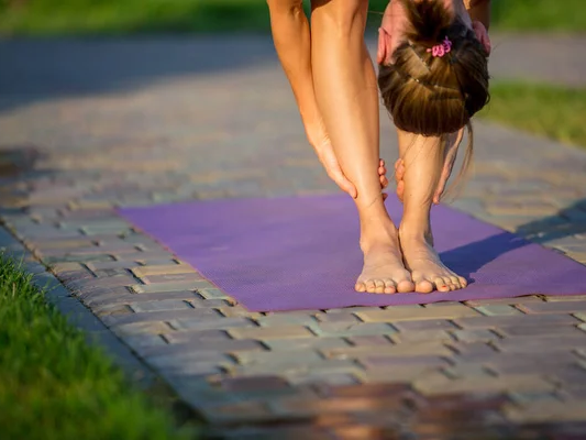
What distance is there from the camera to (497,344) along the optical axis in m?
5.51

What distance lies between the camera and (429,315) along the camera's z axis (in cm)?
598

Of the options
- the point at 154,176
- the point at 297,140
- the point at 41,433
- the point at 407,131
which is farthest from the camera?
the point at 297,140

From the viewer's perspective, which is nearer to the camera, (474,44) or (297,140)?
(474,44)

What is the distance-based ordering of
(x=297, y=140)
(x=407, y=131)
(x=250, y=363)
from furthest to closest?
(x=297, y=140)
(x=407, y=131)
(x=250, y=363)

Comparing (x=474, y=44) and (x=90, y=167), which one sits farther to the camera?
(x=90, y=167)

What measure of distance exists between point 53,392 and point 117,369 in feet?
1.18

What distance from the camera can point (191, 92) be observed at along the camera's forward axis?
1564 cm

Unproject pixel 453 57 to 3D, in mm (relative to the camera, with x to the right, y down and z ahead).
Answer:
(450, -455, 6011)

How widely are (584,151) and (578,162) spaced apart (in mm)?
612

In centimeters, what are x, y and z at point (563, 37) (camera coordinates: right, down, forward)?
(294, -198, 2331)

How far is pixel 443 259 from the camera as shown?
7138 millimetres

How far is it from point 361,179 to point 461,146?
16.0 feet

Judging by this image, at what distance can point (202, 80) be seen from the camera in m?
16.9

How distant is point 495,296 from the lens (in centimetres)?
628

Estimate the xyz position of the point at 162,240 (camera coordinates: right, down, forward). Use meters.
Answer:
(-0.47, 0.07, 7.76)

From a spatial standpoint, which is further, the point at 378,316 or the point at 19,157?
the point at 19,157

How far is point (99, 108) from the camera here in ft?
47.0

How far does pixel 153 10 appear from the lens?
91.1ft

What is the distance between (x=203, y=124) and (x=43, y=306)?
7173mm

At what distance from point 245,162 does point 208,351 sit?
17.5 feet

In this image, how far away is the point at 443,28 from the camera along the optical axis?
607 cm

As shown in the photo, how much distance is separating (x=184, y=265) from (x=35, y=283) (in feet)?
2.13
